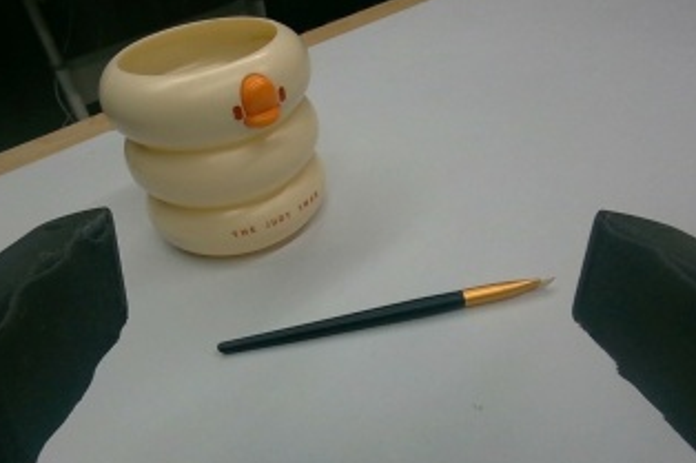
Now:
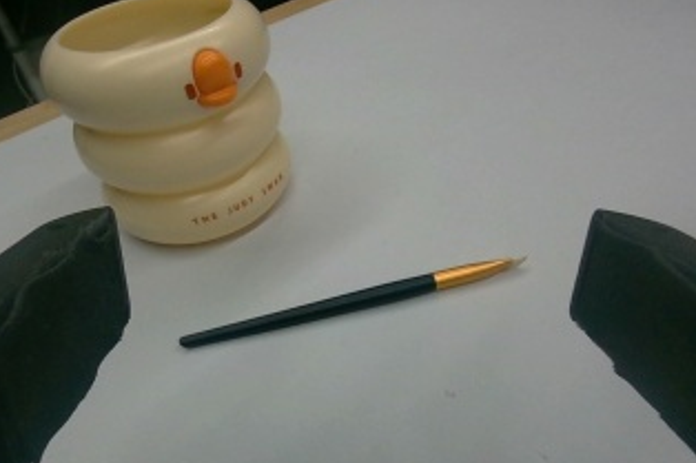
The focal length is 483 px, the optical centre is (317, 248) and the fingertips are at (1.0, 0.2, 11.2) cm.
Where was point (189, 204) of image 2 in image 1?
[229, 218]
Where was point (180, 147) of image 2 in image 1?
[224, 164]
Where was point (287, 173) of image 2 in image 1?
[322, 191]
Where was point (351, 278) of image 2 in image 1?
[381, 292]
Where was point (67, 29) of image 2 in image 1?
[125, 54]
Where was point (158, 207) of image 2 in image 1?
[200, 219]
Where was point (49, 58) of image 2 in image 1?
[108, 80]
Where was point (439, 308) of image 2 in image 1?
[467, 324]
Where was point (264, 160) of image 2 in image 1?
[301, 178]
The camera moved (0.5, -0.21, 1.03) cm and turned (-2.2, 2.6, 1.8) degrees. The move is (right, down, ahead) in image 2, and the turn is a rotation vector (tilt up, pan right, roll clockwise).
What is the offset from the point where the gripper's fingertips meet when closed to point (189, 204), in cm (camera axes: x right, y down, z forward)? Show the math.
In image 1: (229, 218)
Lens distortion: small
With the camera's turn undone = (229, 218) rotated by (2.2, -2.6, -1.8) degrees = (205, 202)
Shift in x = 205 − 189 = 16 px
Pixels from centre = 205 − 317 = -112 px
Depth = (focal length × move right − pixels from centre × move ahead) ÷ shift = (483 × 0.5 − (-112) × 1.03) ÷ 16 = (241.5 − (-115.36)) ÷ 16 = 356.86 ÷ 16 = 22.3 cm
Right of the camera = (x − centre x) × depth ÷ focal length = (189 − 317) × 22.3 ÷ 483 = -5.9 cm
Down from the camera = (y − centre y) × depth ÷ focal length = (204 − 248) × 22.3 ÷ 483 = -2.0 cm
Offset = (right, down, depth) − fingertips = (-5.9, -2.0, 22.3) − (1.0, 0.2, 11.2) = (-6.9, -2.2, 11.1) cm
Would the fingertips close on that exact spot? no
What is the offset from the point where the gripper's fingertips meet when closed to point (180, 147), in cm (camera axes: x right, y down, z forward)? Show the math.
In image 1: (224, 164)
Lens distortion: small
With the camera's turn undone = (224, 164) rotated by (2.2, -2.6, -1.8) degrees = (197, 147)
Shift in x = 197 − 180 = 17 px
Pixels from centre = 197 − 317 = -120 px
Depth = (focal length × move right − pixels from centre × move ahead) ÷ shift = (483 × 0.5 − (-120) × 1.03) ÷ 17 = (241.5 − (-123.6)) ÷ 17 = 365.1 ÷ 17 = 21.5 cm
Right of the camera = (x − centre x) × depth ÷ focal length = (180 − 317) × 21.5 ÷ 483 = -6.1 cm
Down from the camera = (y − centre y) × depth ÷ focal length = (147 − 248) × 21.5 ÷ 483 = -4.5 cm
Offset = (right, down, depth) − fingertips = (-6.1, -4.5, 21.5) − (1.0, 0.2, 11.2) = (-7.1, -4.7, 10.3) cm
Would the fingertips close on that exact spot? no
